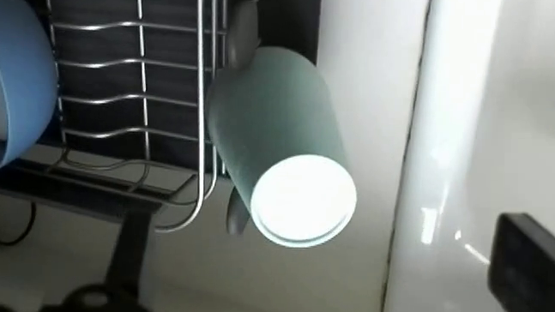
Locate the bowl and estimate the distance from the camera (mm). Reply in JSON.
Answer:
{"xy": [23, 56], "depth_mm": 473}

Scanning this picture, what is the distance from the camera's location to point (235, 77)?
41.5cm

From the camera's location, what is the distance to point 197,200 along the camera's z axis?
0.51 meters

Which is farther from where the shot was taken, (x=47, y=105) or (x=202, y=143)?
(x=47, y=105)

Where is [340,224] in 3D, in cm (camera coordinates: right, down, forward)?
(3.3, 3.6, 34.0)

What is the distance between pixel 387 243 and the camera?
0.55m

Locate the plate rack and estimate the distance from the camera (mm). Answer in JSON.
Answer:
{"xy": [94, 29], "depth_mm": 514}

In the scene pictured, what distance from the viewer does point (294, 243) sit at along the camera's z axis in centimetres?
34.5

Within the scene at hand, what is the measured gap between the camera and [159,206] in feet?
1.74

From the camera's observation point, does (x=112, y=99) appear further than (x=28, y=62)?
Yes

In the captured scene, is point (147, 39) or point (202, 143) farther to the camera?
point (147, 39)

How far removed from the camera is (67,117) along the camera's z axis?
0.56 m

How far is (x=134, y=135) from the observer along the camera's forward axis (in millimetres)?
551

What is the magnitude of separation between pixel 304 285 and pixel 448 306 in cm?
12.8

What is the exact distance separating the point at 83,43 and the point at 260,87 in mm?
211

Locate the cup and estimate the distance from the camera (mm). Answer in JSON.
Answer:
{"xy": [275, 113], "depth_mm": 365}

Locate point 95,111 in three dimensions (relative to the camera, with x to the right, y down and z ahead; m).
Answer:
(-0.163, -0.041, 0.551)

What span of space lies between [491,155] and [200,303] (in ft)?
1.05

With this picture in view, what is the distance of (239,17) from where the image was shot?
1.292 feet

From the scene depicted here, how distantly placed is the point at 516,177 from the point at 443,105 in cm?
20.9
